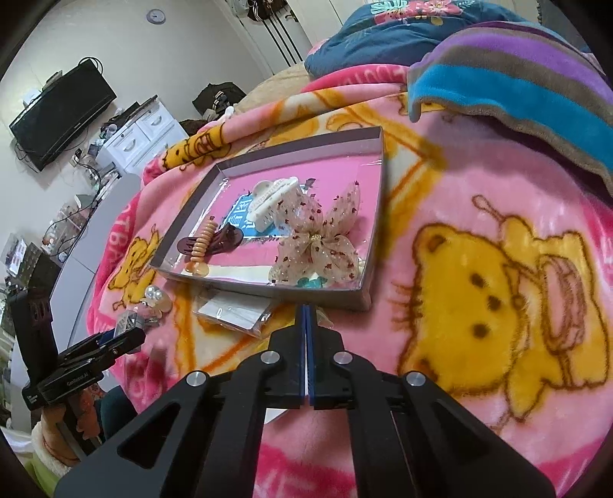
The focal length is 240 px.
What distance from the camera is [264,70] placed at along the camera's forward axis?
261.3 cm

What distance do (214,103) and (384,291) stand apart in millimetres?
2280

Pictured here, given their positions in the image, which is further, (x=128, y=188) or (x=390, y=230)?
(x=128, y=188)

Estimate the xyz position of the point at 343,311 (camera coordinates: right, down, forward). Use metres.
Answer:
(0.031, 0.048, 0.188)

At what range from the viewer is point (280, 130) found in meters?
0.456

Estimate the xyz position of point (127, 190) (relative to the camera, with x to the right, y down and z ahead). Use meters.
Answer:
(-1.008, -0.352, 1.023)

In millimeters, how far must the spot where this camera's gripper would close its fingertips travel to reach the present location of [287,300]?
73

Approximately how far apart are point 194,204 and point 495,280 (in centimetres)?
42.2

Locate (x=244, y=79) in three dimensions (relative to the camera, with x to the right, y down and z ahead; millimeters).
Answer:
(-782, -2234, 2342)

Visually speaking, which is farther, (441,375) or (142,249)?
(142,249)

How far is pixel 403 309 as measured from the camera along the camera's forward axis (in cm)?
16.8

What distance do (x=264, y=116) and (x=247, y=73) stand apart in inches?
115.26

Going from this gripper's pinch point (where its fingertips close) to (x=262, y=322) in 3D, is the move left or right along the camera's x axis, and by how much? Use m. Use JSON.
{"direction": "left", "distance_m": 0.038}

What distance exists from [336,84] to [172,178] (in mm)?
446

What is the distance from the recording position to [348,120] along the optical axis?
0.372 m

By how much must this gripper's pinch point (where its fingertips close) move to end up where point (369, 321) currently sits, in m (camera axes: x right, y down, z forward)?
(0.049, 0.017, 0.045)

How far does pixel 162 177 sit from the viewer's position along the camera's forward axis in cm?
49.6

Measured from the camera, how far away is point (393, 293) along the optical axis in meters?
0.180

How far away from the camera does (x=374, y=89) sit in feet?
1.181

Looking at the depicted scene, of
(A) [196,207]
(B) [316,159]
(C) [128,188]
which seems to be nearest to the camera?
(B) [316,159]

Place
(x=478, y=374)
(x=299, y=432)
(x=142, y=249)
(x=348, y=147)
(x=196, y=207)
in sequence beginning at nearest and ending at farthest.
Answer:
(x=478, y=374) < (x=299, y=432) < (x=348, y=147) < (x=196, y=207) < (x=142, y=249)

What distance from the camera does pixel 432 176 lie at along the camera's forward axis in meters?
0.226

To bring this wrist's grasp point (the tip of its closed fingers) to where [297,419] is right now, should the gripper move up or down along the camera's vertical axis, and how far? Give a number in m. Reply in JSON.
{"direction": "down", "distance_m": 0.089}

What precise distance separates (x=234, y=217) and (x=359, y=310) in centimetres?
22.6

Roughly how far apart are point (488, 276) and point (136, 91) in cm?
230.3

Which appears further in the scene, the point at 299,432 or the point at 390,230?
the point at 390,230

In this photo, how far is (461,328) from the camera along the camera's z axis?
0.133 m
